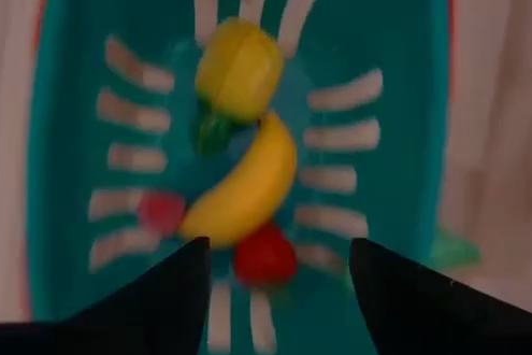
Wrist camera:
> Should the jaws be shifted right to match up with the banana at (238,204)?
nope
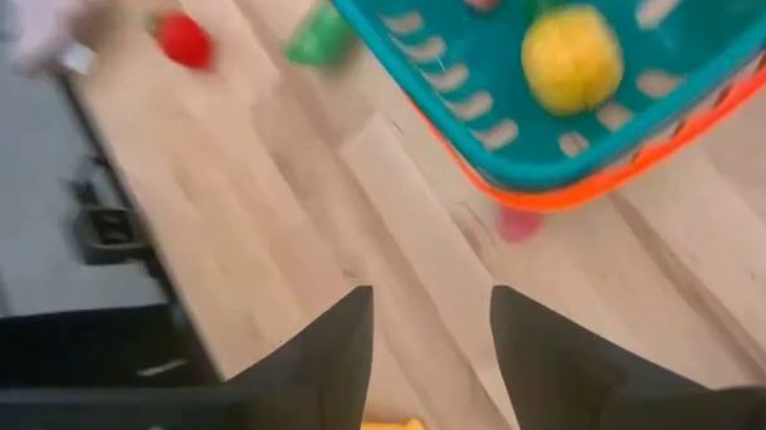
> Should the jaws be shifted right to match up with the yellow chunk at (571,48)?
yep
